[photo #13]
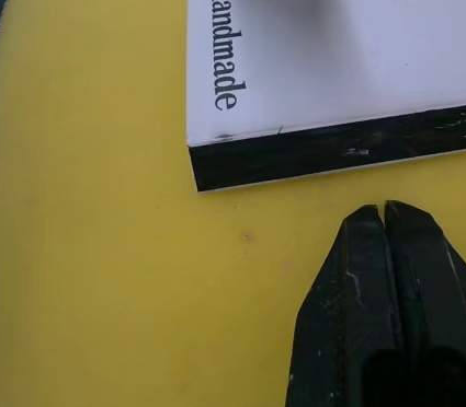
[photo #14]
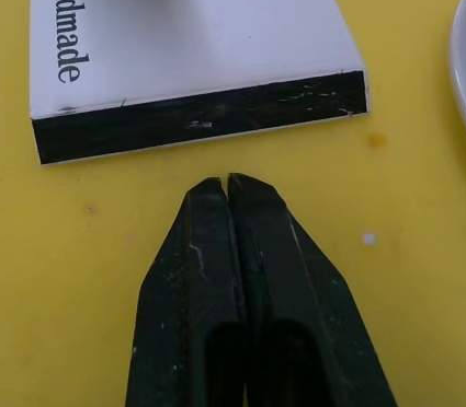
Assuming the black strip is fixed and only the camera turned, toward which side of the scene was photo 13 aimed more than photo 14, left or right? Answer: Left.
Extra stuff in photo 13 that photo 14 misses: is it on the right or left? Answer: Left.
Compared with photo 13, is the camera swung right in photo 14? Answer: Yes.
